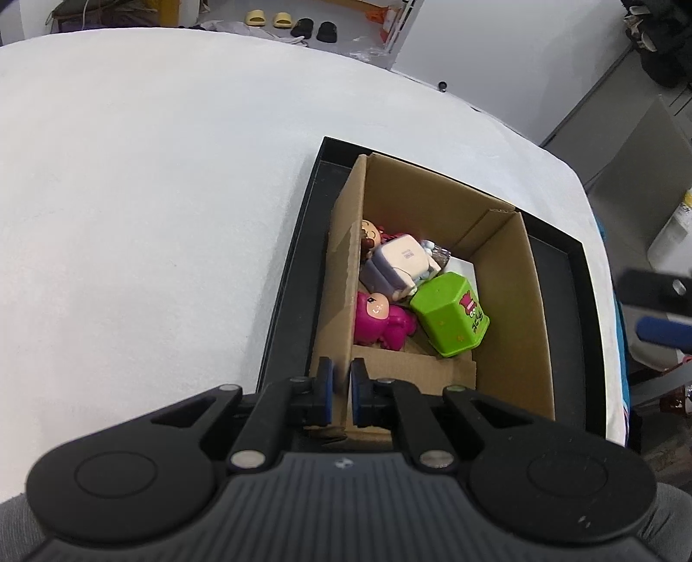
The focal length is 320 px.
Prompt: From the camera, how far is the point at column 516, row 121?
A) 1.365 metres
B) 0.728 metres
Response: A)

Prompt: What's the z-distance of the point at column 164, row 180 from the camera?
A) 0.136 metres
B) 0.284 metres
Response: B)

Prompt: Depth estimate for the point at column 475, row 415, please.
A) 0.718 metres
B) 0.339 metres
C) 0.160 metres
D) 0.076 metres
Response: D)

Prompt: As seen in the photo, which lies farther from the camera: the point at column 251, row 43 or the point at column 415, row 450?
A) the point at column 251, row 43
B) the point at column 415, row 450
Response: A)

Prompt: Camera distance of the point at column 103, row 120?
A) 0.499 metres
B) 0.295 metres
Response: B)

